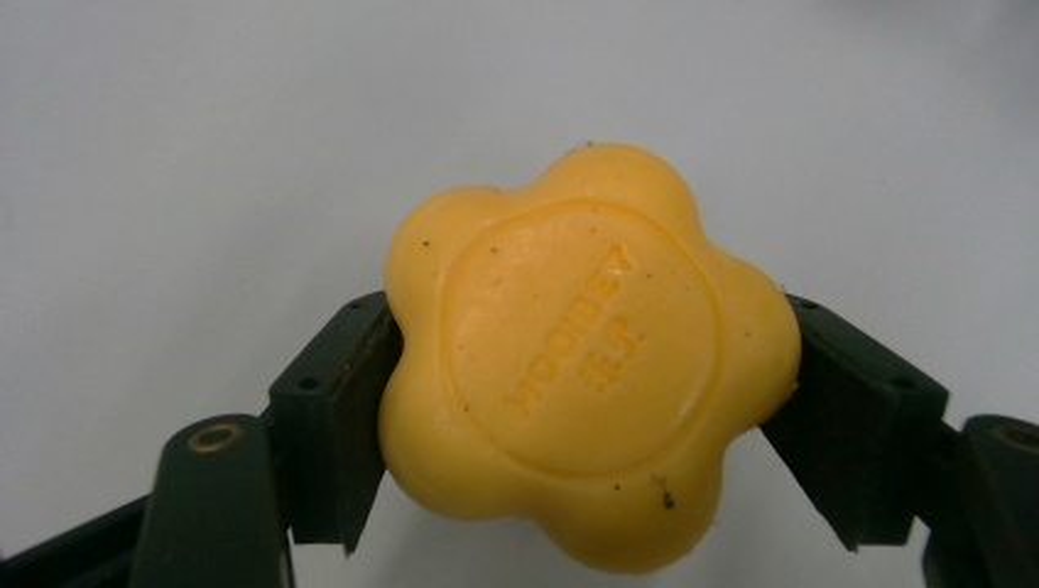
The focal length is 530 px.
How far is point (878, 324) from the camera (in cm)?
13.5
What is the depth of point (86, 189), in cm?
15.5
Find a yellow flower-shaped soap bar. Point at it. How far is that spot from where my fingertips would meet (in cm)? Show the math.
Where the fingertips would meet: pixel (565, 329), depth: about 11.4 cm
Yellow flower-shaped soap bar: pixel (604, 344), depth: about 6.8 cm
Ahead = object depth - fingertip depth = 6.8 - 11.4 = -4.6 cm
Right of the fingertips: about 0.1 cm
Down from the fingertips: about -0.1 cm
Straight-line distance = sqrt(ahead^2 + right^2 + down^2) = sqrt((-4.6)^2 + 0.1^2 + (-0.1)^2) = 4.6 cm
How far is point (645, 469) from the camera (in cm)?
6.7
